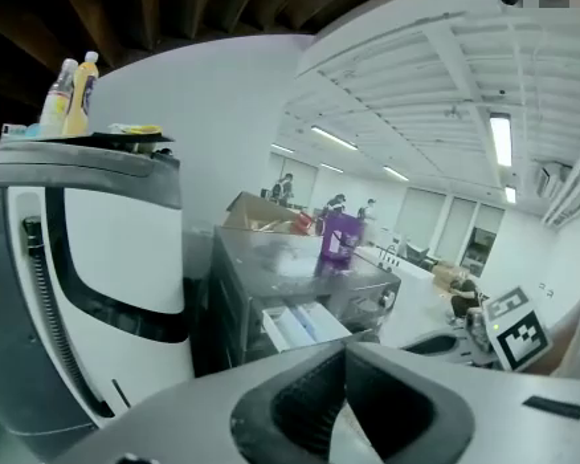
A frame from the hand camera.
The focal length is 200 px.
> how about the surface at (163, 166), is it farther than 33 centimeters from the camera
Yep
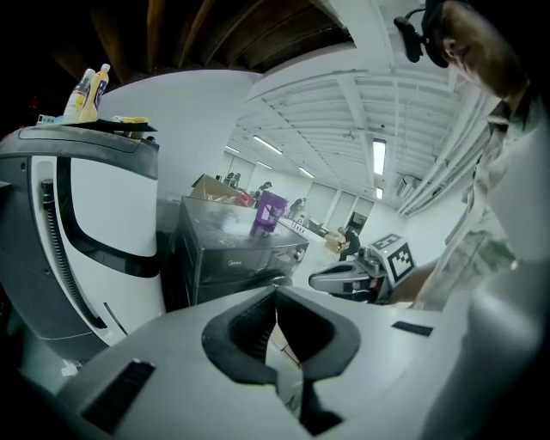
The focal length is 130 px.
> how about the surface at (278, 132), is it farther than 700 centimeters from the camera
Nope
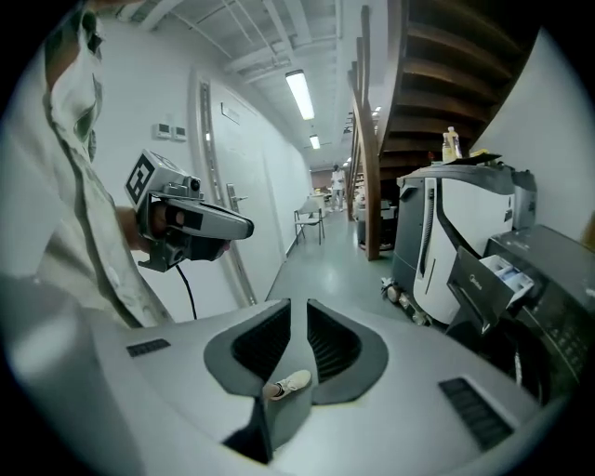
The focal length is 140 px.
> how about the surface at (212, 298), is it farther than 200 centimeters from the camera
Nope
